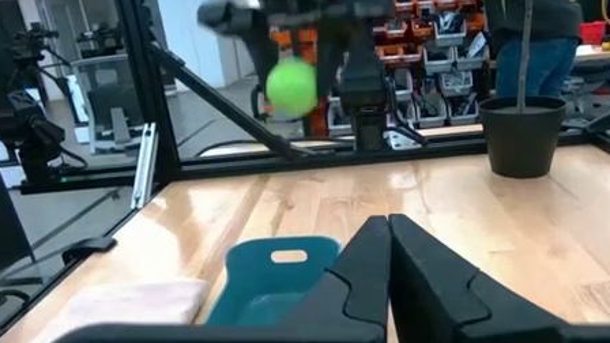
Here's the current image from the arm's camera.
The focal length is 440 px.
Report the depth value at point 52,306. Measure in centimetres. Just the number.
45.9
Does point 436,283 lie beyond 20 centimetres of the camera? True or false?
False.
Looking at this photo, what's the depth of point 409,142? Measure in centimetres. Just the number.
74.3
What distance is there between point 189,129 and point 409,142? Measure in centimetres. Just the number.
292.2
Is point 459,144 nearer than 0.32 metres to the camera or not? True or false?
False.
